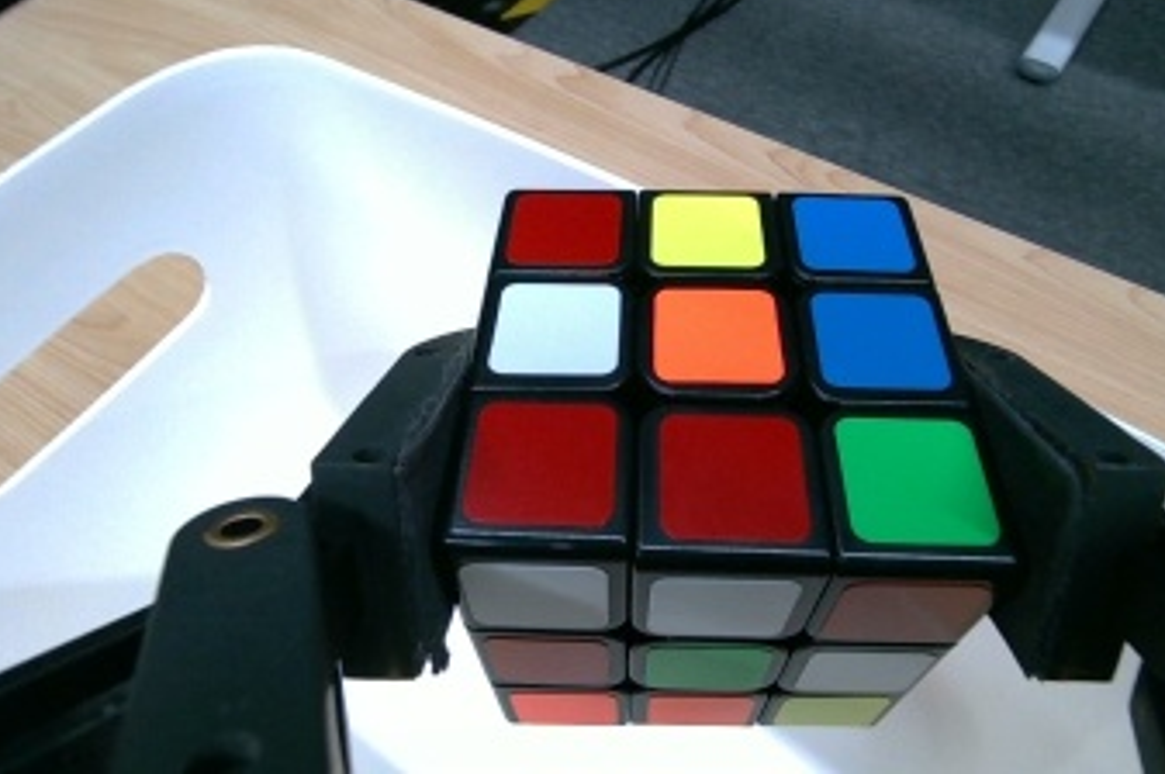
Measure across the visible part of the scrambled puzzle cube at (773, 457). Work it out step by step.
Real size ≈ 5.6 cm
Edges: (461, 457), (980, 457)
Apparent size = 980 − 461 = 519 px
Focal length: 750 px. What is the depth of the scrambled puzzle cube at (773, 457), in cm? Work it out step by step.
Distance from the camera = focal length × real size / apparent size = 750 × 5.6 / 519 = 8.1 cm
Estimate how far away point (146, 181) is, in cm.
18.7
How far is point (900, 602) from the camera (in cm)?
7.9
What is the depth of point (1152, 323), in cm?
30.1
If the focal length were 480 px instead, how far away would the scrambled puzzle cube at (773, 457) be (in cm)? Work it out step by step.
Distance from the camera = focal length × real size / apparent size = 480 × 5.6 / 519 = 5.2 cm
